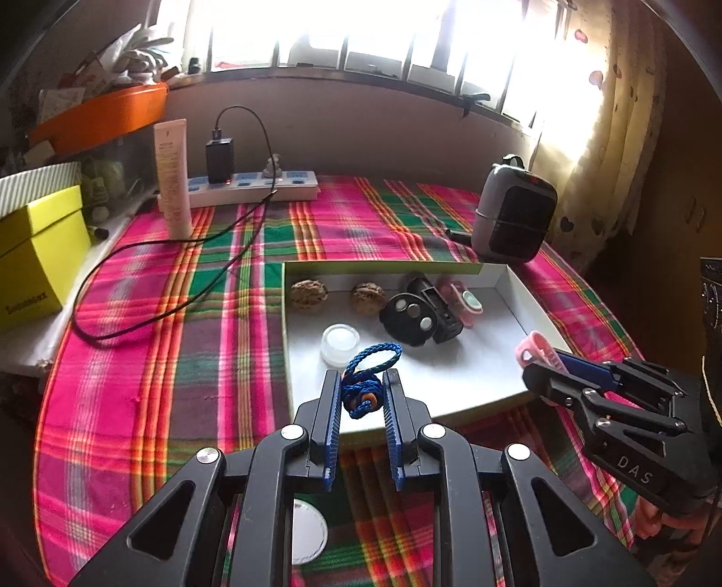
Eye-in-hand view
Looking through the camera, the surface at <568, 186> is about 59 cm away.
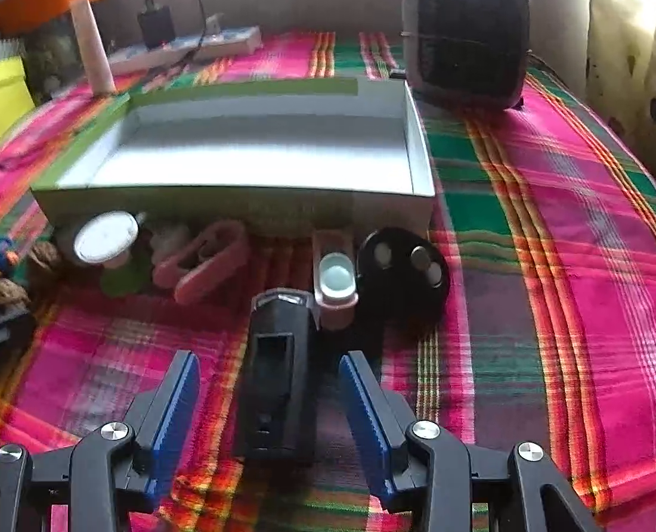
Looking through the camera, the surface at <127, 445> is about 7 cm away.
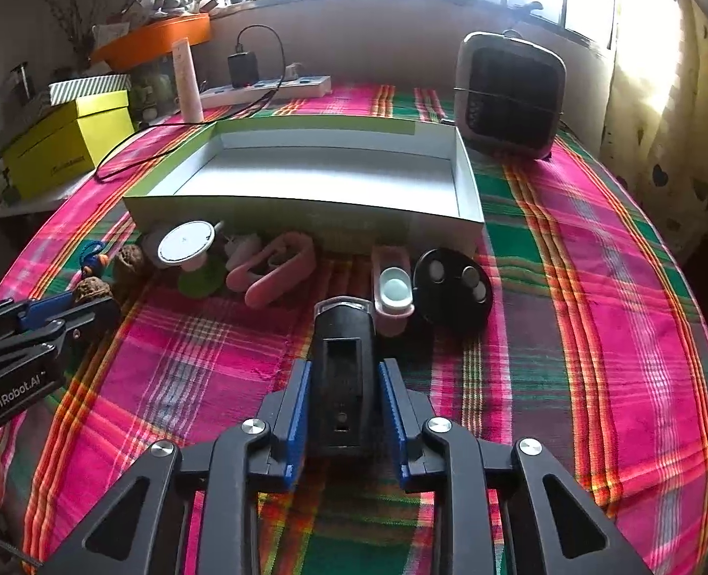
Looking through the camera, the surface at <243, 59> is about 39 cm away.
